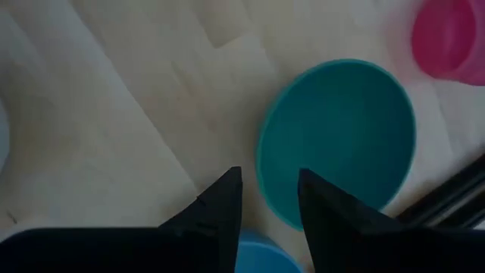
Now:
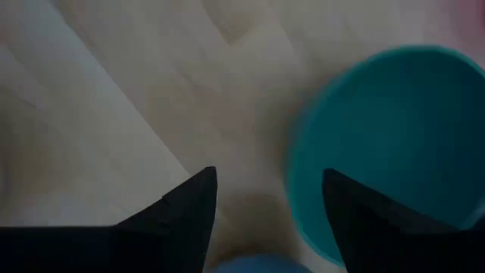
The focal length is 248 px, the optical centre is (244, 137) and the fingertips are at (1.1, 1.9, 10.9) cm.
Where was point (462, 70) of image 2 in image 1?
[385, 82]
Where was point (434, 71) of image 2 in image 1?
[368, 81]
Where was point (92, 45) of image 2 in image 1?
[102, 41]
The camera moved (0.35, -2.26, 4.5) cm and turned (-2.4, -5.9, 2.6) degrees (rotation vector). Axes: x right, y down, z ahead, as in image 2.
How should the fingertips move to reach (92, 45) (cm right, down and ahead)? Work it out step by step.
In image 1: (102, 41)
Lens distortion: small
With the camera's turn undone = (102, 41) rotated by (2.4, 5.9, -2.6) degrees = (128, 40)
Disparity in x = 128 - 92 = 36 px
Pixels from centre = 128 - 244 = -116 px
Depth = (focal length · move right - pixels from centre · move ahead) / disparity = (248 · 0.35 - (-116) · 4.5) / 36 = (86.8 - (-522)) / 36 = 608.8 / 36 = 16.9 cm
Right of the camera = (x - centre x) · depth / focal length = (92 - 244) · 16.9 / 248 = -10.4 cm
Down from the camera = (y - centre y) · depth / focal length = (45 - 137) · 16.9 / 248 = -6.3 cm
Offset = (right, down, depth) - fingertips = (-10.4, -6.3, 16.9) - (1.1, 1.9, 10.9) = (-11.5, -8.2, 6.0) cm
Would the fingertips close on that exact spot? no
